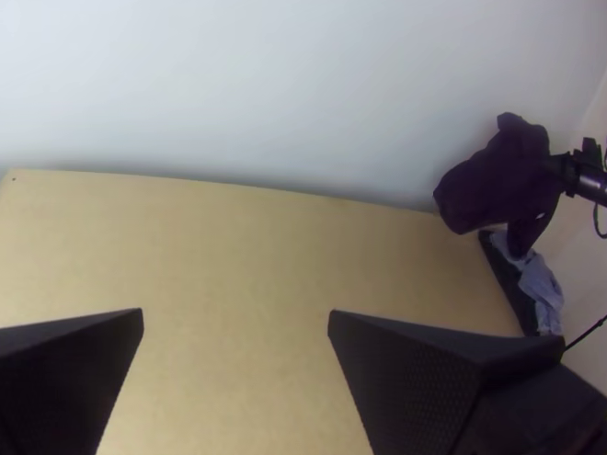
Q: What's the camera depth reading for the surface at 241,113, in metres?
A: about 0.534 metres
Q: From the camera's point of view, is the surface at 340,119 more than 0.27 metres away?
A: yes
Q: Give me the depth of the surface at 107,395. I need it in metres.
A: about 0.068 metres
